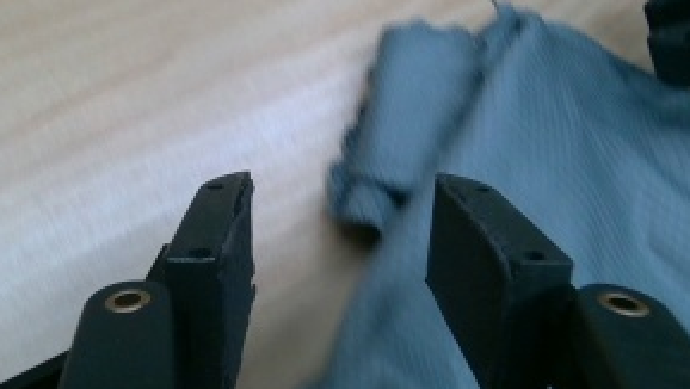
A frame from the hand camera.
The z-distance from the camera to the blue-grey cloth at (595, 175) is 177 millimetres.
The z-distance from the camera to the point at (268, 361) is 128 millimetres.
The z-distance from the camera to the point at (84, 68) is 147 millimetres.
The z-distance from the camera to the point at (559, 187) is 170 millimetres.
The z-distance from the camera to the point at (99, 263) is 126 millimetres.
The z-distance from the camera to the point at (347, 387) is 111 millimetres.
